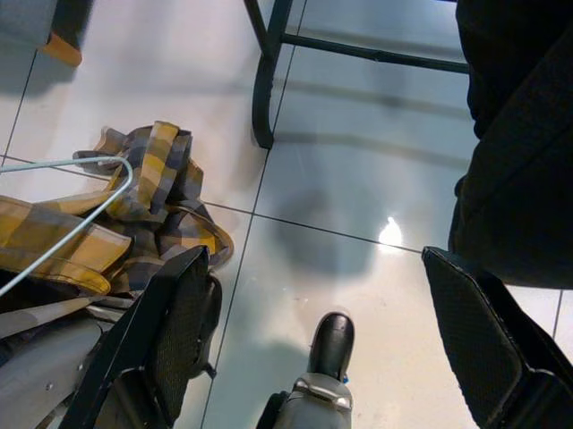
Which of the spot at pixel (500, 330) and the spot at pixel (326, 348) is the camera farther from?
Answer: spot at pixel (326, 348)
What depth does the camera see the spot at pixel (98, 298) at, in centimetres? Just the number.
Answer: 44.2
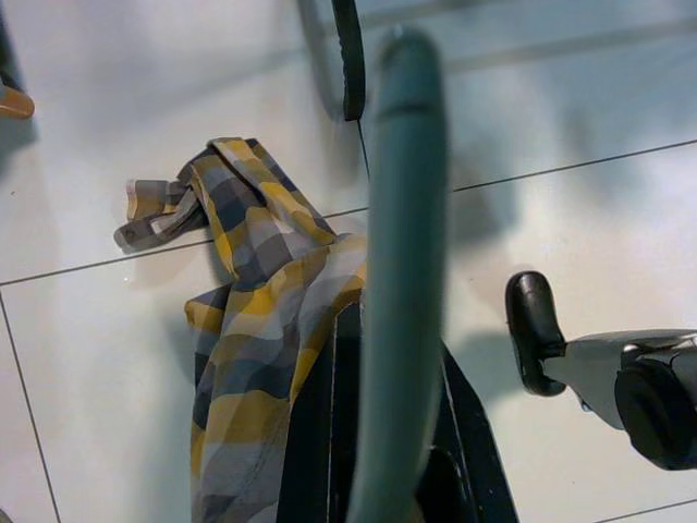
What depth does the camera see the spot at pixel (172, 303) at, in centimetres? Just the number.
Answer: 67.0
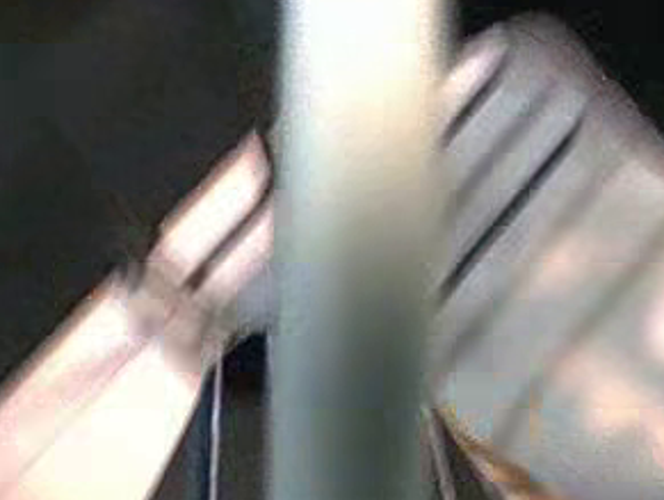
What depth does the camera see the spot at pixel (386, 206) at, in centimetres? Just the number.
Answer: 6.4
